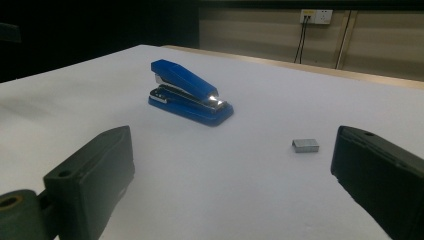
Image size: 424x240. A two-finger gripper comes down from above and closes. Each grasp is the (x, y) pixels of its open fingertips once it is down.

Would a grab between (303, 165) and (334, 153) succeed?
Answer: No

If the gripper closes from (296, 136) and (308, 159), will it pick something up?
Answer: Yes

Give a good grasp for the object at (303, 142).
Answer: [[299, 137], [310, 158]]

